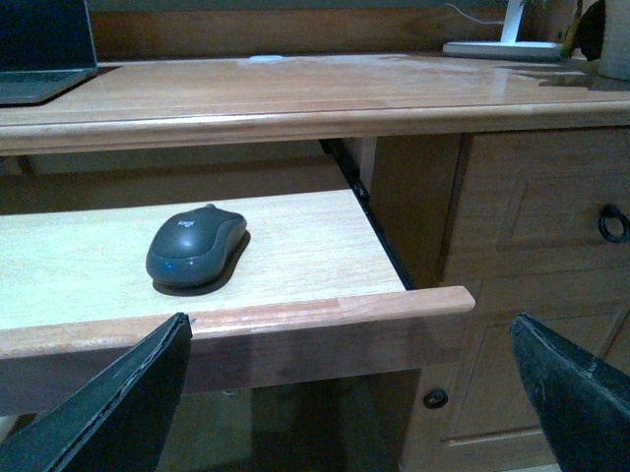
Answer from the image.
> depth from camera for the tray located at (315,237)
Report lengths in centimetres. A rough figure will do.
32 centimetres
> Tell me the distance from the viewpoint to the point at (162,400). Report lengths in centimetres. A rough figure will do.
9 centimetres
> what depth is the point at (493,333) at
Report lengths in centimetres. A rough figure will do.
58 centimetres
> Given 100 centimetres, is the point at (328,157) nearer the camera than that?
Yes
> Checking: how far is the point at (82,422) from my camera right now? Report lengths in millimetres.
64 millimetres
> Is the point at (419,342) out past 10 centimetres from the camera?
Yes
